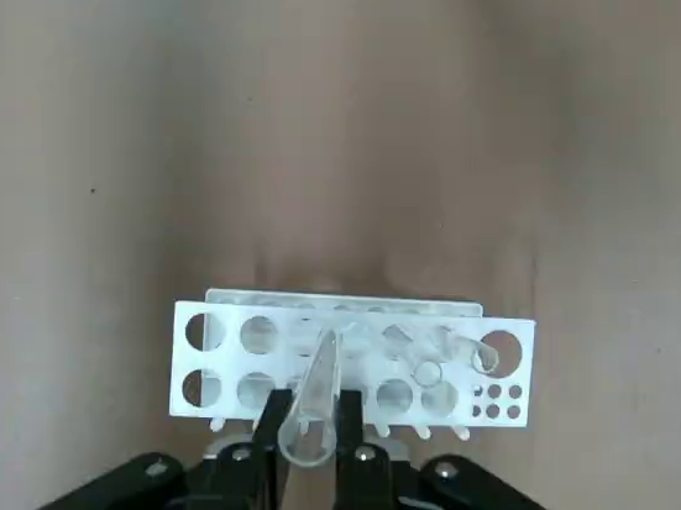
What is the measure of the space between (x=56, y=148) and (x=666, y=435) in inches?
21.70

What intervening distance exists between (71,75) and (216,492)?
37.3 cm

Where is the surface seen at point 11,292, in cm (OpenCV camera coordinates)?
(-25.0, 2.8, 36.3)

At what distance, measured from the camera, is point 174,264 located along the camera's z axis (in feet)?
1.221

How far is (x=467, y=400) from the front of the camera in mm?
295

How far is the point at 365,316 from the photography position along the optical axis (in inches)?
11.41

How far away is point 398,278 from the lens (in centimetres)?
38.5

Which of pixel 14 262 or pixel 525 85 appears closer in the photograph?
pixel 14 262

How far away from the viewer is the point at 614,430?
401 millimetres

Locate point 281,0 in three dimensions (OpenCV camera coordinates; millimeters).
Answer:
(-46, -199, 375)

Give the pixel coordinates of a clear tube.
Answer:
(307, 443)

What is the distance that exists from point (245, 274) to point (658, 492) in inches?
15.61

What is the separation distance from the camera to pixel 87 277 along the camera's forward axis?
367 millimetres

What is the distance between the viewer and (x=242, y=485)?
0.335 feet

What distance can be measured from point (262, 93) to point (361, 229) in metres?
0.131

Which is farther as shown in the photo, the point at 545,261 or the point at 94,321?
the point at 545,261

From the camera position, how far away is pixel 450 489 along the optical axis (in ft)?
0.314
